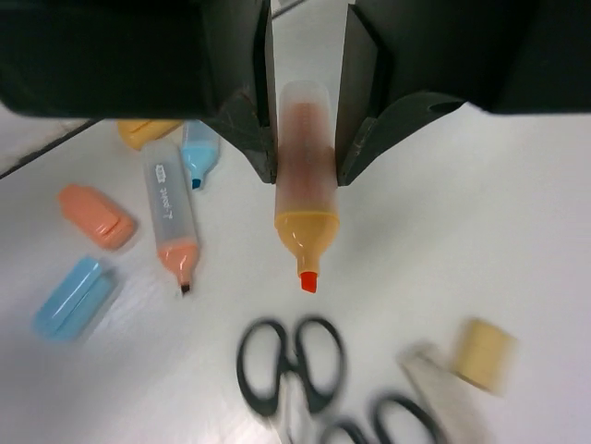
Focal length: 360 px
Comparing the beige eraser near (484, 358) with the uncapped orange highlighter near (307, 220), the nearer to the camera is the uncapped orange highlighter.
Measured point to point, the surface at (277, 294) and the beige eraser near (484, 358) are 4.6 inches apart.
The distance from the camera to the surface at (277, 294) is 8.3 inches.
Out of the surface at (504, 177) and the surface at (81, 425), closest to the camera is the surface at (81, 425).
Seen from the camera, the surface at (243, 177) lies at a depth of 9.4 inches.
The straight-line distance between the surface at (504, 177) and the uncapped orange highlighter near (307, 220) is 7.4 inches.
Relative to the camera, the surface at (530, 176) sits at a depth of 9.7 inches.
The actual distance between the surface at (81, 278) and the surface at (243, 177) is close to 4.4 inches.
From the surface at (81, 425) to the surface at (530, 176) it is 12.3 inches.
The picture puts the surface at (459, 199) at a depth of 9.4 inches.
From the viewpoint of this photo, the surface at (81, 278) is 7.7 inches away.
